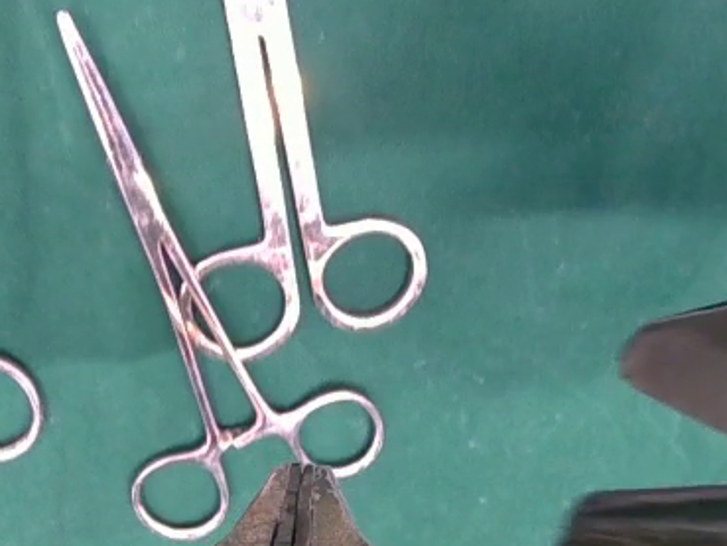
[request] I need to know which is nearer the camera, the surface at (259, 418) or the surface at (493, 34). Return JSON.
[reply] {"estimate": "surface at (493, 34)"}
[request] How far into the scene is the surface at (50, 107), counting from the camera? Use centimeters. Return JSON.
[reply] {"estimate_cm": 14.0}
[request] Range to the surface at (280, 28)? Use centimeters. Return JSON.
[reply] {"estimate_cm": 14.5}
